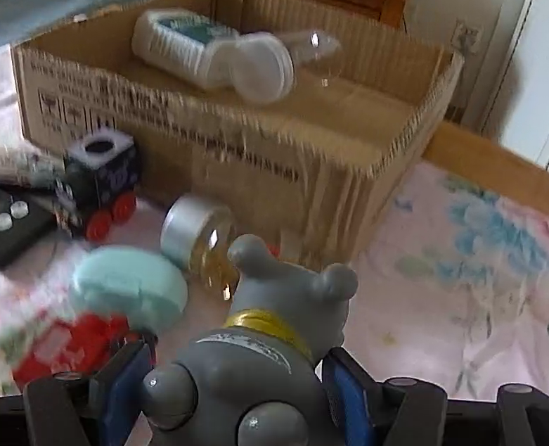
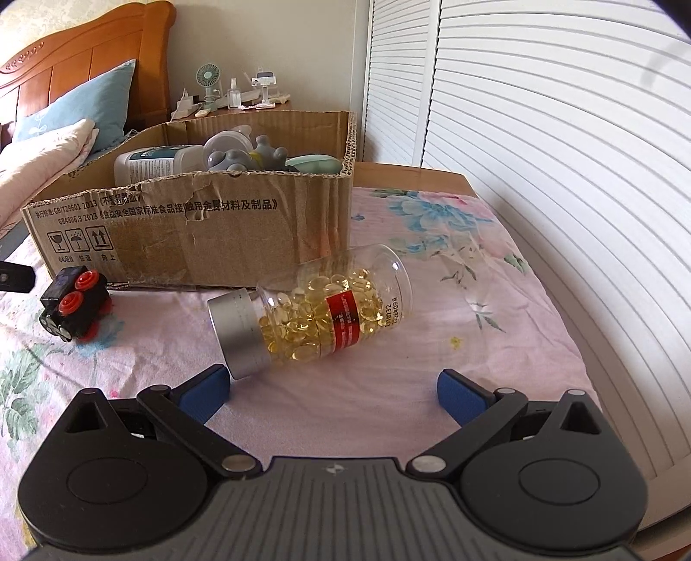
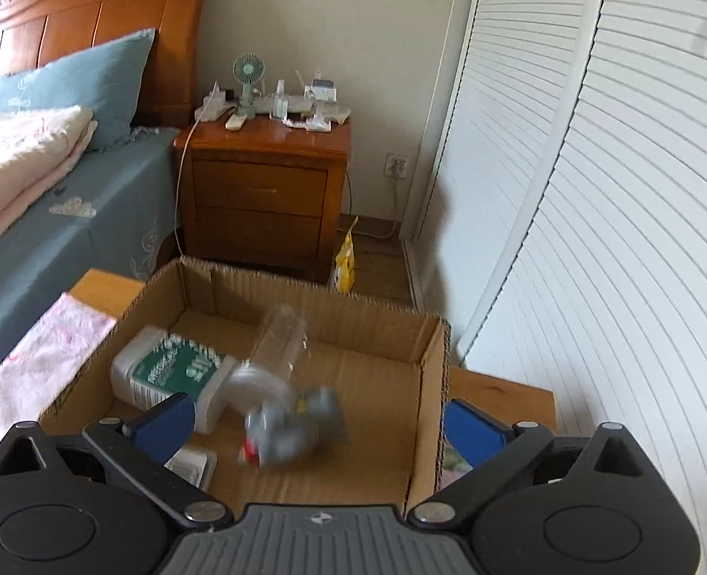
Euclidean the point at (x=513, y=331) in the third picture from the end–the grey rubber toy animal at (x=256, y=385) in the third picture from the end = 22.1 cm
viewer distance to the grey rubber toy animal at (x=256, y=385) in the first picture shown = 11.4 cm
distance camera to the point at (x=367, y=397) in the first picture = 9.9 cm
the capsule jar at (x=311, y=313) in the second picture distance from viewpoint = 14.3 cm
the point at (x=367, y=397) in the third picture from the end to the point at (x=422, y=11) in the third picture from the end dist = 155.5 cm
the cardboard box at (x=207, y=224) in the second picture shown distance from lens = 16.5 cm
